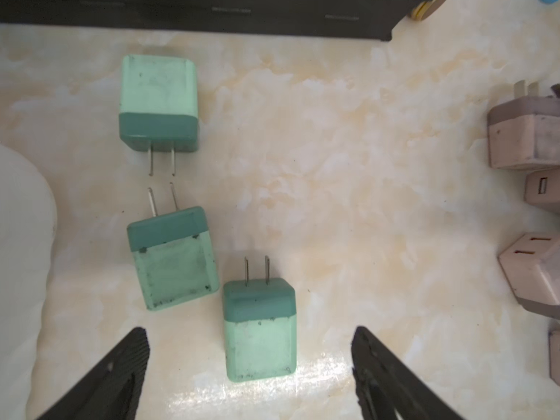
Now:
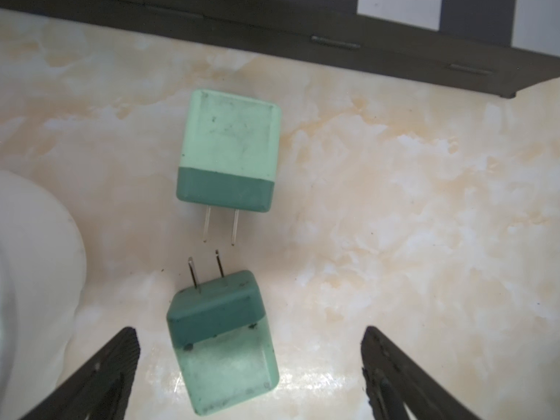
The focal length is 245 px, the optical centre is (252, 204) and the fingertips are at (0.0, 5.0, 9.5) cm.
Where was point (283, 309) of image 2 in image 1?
[229, 231]
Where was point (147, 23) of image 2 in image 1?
[82, 16]
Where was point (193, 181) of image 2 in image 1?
[130, 122]
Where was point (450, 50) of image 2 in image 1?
[319, 3]
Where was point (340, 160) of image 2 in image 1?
[258, 105]
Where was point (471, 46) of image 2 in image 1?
out of view
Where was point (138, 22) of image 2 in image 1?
[75, 17]
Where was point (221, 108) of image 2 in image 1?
[146, 66]
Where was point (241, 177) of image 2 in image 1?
[168, 115]
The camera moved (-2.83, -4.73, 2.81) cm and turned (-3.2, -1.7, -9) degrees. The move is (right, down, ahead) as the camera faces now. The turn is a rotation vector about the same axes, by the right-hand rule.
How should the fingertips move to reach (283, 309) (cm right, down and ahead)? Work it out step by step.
Match in image 1: (229, 231)
Lens distortion: small
With the camera's turn undone = (229, 231) rotated by (3.2, 1.7, 9) degrees = (234, 214)
Shift in y = 214 - 309 = -95 px
Pixels from centre = 214 - 204 = 10 px
Depth = (focal length * move down - pixels from centre * move ahead) / shift = (245 * (-4.73) - 10 * 2.81) / (-95) = (-1158.85 - 28.1) / (-95) = -1186.95 / (-95) = 12.5 cm
Right of the camera: about 1.6 cm
Down from the camera: about 5.0 cm
Offset = (right, down, depth) - fingertips = (1.6, 5.0, 12.5) - (0.0, 5.0, 9.5) = (1.6, 0.0, 3.0) cm
Between the fingers? no
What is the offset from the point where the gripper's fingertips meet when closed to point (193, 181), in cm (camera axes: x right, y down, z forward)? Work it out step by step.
Match in image 1: (130, 122)
Lens distortion: small
With the camera's turn undone = (130, 122) rotated by (3.2, 1.7, 9) degrees = (152, 90)
Shift in y = 90 - 181 = -91 px
Pixels from centre = 90 - 204 = -114 px
Depth = (focal length * move down - pixels from centre * move ahead) / shift = (245 * (-4.73) - (-114) * 2.81) / (-91) = (-1158.85 - (-320.34)) / (-91) = -838.51 / (-91) = 9.2 cm
Right of the camera = (x - centre x) * depth / focal length = (193 - 252) * 9.2 / 245 = -2.2 cm
Down from the camera = (y - centre y) * depth / focal length = (181 - 204) * 9.2 / 245 = -0.9 cm
Offset = (right, down, depth) - fingertips = (-2.2, -0.9, 9.2) - (0.0, 5.0, 9.5) = (-2.2, -5.9, -0.3) cm
Between the fingers? no
